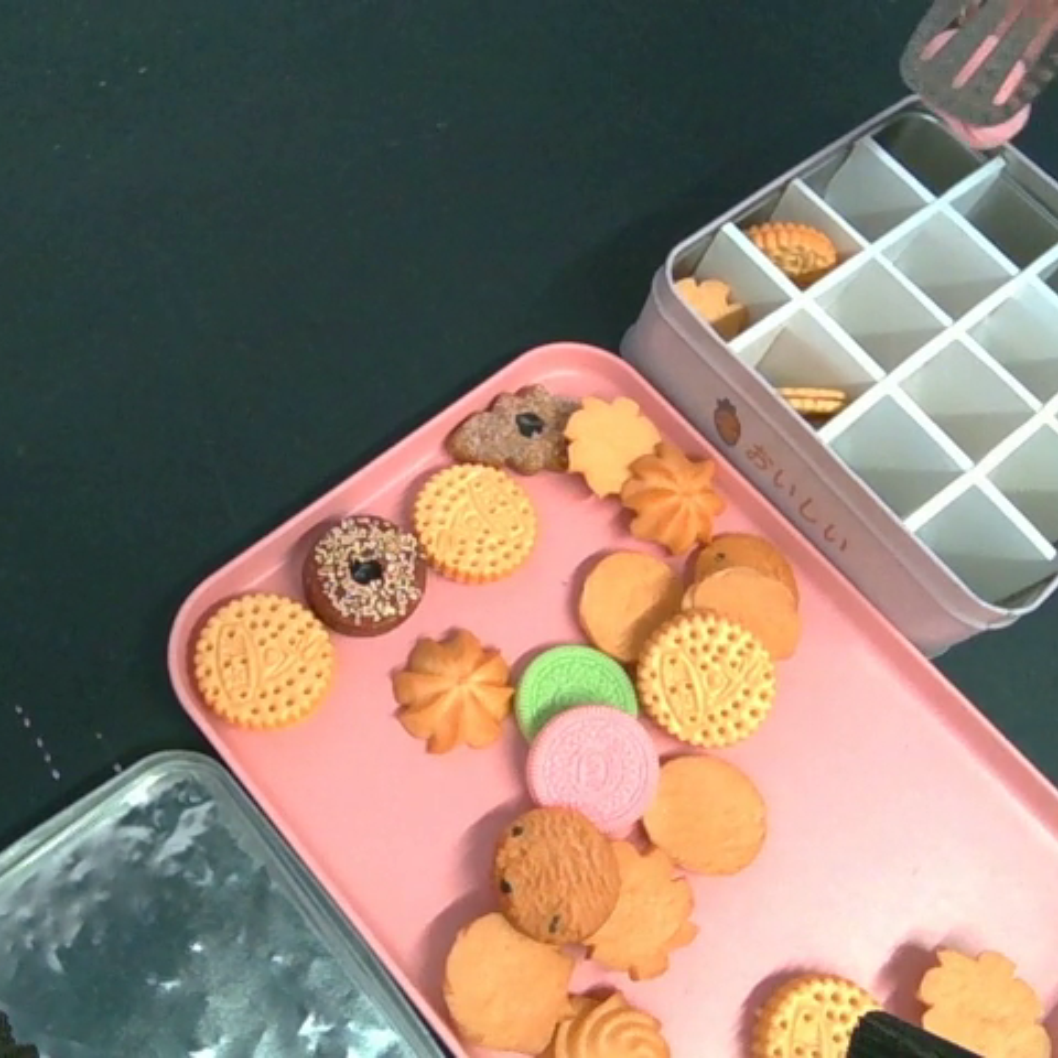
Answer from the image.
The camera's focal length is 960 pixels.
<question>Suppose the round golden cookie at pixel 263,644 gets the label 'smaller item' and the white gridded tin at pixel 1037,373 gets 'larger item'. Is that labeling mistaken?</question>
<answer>no</answer>
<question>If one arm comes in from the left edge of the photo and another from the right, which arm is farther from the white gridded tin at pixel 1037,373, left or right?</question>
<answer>left</answer>
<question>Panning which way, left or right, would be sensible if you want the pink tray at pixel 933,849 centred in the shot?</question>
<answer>right</answer>
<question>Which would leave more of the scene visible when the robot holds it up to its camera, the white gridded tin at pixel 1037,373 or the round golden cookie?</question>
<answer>the round golden cookie</answer>
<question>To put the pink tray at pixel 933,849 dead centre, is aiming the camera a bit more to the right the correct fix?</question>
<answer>yes</answer>
